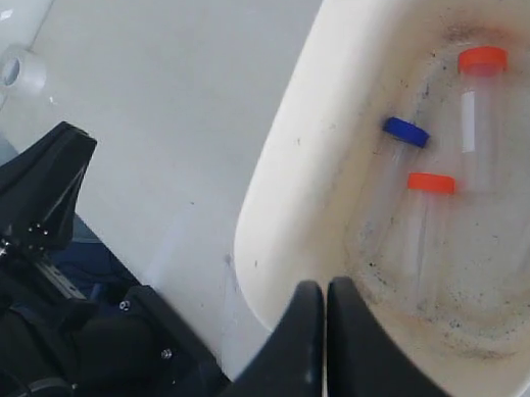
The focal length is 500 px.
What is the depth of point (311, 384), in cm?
7.6
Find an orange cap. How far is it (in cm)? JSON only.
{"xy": [434, 183], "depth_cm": 38.5}
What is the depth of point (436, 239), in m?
0.382
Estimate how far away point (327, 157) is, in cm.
35.1
